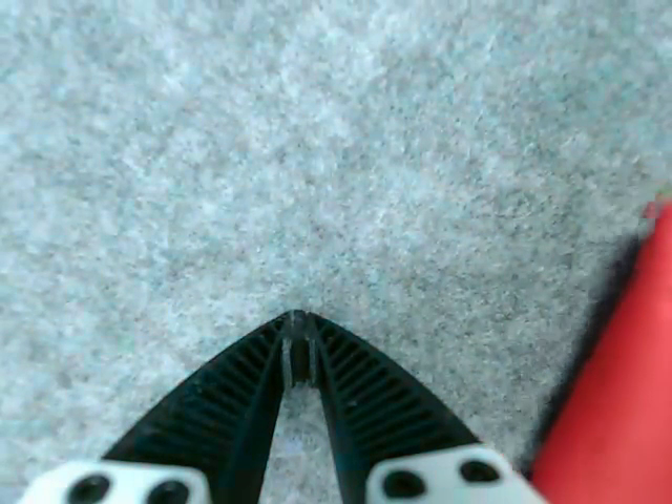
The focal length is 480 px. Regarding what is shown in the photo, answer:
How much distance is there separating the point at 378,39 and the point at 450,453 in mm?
83

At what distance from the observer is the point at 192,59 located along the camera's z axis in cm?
10.2

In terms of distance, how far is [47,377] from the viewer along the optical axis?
0.371 feet

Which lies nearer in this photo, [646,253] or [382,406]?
[382,406]

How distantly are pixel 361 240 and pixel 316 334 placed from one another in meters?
0.024

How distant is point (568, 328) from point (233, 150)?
0.093 meters

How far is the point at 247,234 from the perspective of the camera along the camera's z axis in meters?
0.110

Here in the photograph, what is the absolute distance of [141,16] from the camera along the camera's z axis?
10.0cm

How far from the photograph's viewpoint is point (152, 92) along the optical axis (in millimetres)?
103

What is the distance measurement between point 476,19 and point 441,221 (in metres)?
0.045

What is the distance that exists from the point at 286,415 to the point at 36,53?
99mm

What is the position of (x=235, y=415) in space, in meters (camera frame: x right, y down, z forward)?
(-0.017, 0.032, 0.090)

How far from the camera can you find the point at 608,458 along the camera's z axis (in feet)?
0.381

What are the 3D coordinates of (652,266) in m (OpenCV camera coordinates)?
(0.077, 0.005, 0.112)

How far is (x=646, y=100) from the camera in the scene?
111 mm

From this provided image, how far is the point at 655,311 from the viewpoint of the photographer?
0.364 feet

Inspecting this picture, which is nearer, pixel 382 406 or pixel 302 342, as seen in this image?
pixel 382 406

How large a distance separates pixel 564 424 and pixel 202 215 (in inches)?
4.14

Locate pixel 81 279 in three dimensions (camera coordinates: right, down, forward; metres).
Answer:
(-0.055, 0.008, 0.109)

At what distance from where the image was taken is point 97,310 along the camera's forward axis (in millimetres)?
111
